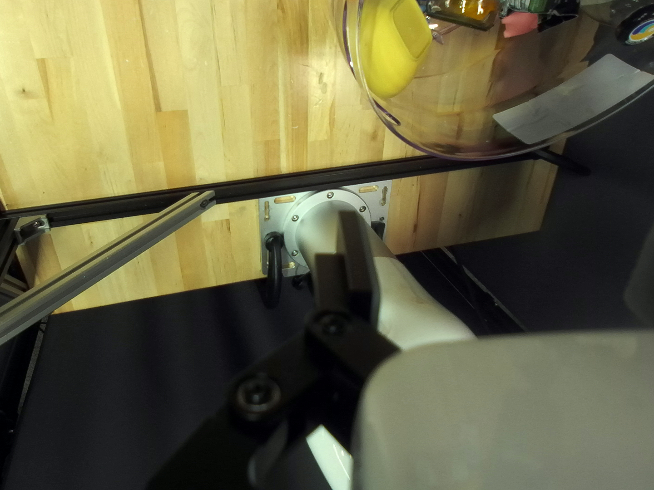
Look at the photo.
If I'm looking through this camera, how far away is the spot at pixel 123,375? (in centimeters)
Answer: 80.0cm
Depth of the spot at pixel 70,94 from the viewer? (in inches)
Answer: 19.1in
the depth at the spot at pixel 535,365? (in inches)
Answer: 3.0in
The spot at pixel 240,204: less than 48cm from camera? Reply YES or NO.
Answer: NO
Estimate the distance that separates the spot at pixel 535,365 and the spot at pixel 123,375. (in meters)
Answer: 0.842m
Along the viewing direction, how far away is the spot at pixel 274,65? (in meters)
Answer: 0.542m
